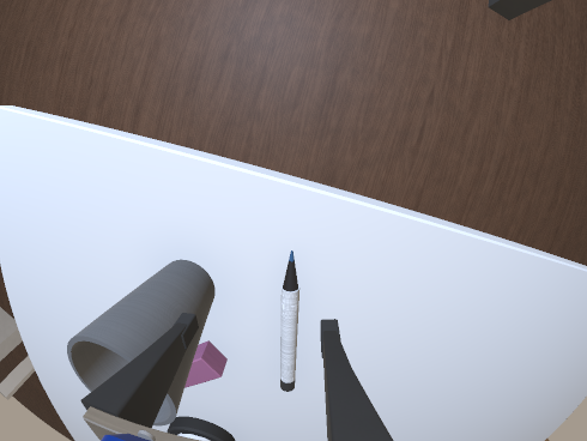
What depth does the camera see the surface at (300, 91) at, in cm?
99.1 cm
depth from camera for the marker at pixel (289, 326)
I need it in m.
0.206 m
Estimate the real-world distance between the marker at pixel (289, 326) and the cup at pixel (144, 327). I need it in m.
0.114 m
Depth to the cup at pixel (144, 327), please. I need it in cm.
12.2 cm
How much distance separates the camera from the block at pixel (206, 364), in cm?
21.0 cm
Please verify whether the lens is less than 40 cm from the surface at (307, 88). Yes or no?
no
